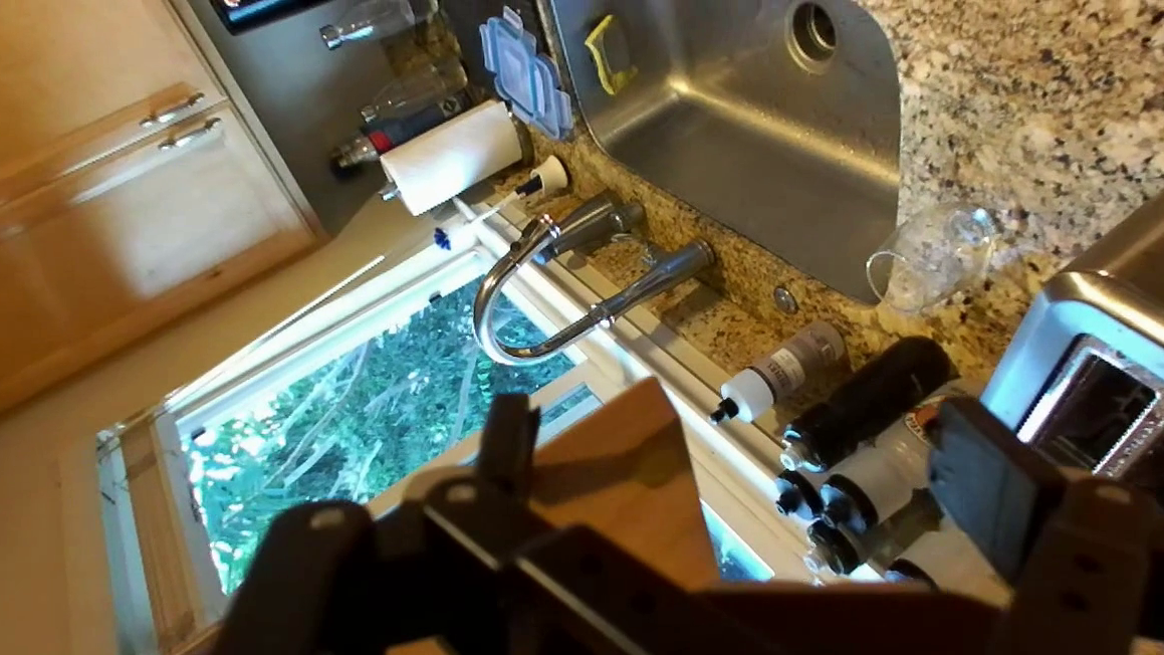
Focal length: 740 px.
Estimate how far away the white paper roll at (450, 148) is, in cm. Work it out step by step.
Real size ≈ 13.7 cm
Opposite edges: (439, 127), (469, 186)
Apparent size = √((469 - 439)² + (186 - 127)²) = 66 px
Depth = focal length · real size / apparent size = 740 · 13.7 / 66 = 153.6 cm
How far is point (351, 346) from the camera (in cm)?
162.3
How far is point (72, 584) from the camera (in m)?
1.191
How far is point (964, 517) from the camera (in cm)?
14.6
